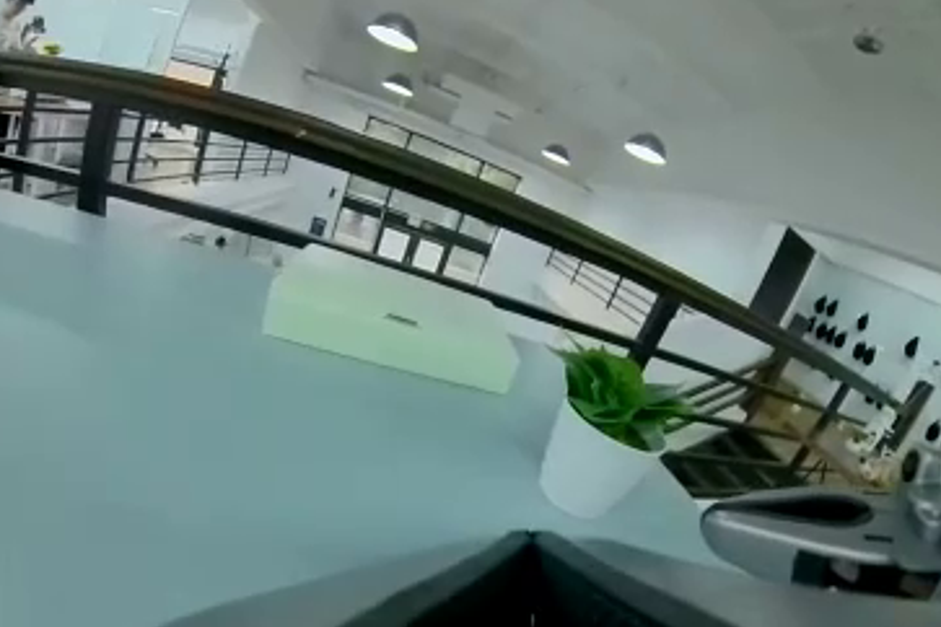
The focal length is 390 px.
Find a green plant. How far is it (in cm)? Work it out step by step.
Pixel: (610, 395)
Edges: (563, 360), (662, 426)
Size in the image = sqrt((662 - 563)^2 + (426 - 360)^2) = 119 px
Physical size ≈ 10.7 cm
Depth = focal length * physical size / size in the image = 390 * 10.7 / 119 = 35.1 cm
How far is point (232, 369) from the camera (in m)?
0.33
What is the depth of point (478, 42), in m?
4.94
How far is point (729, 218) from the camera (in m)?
4.65
